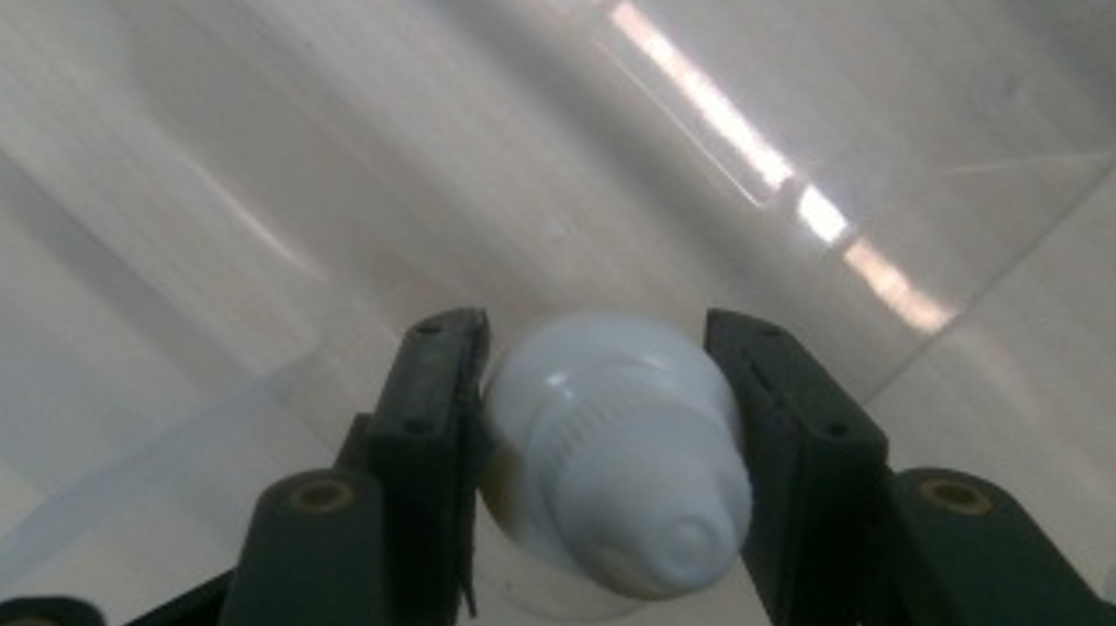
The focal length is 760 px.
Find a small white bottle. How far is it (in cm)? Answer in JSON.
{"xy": [617, 487], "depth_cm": 7.0}
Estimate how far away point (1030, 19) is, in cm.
14.9
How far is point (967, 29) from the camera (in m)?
0.150
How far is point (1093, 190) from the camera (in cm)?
15.5
